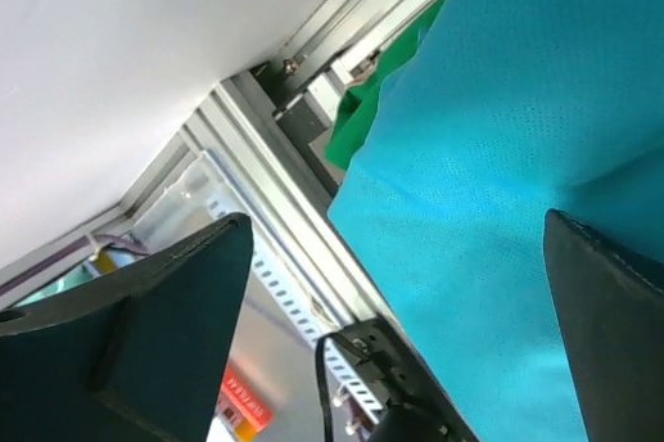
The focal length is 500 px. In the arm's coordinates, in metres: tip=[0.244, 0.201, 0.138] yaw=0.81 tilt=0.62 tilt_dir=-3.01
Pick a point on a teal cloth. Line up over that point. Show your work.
Teal cloth: at (600, 73)
Going straight down, the gripper lands at: (424, 192)
Offset right in the picture ≈ 0.046 m
Offset up in the picture ≈ 0.046 m
Picture right, in the arm's axes = (cos(yaw), sin(yaw)) = (cos(0.81), sin(0.81)) = (0.689, 0.724)
Picture up, in the arm's axes = (-sin(yaw), cos(yaw)) = (-0.724, 0.689)
Move = offset right × picture right + offset up × picture up = 0.046 × (0.689, 0.724) + 0.046 × (-0.724, 0.689) = (-0.002, 0.065) m
Target = tip + move = (0.244, 0.201) + (-0.002, 0.065) = (0.242, 0.266) m
Distance to move = √((-0.002)² + 0.065²) = 0.065 m
Lined up before moving (within 0.02 m)? 0.065 ≥ 0.02, so no
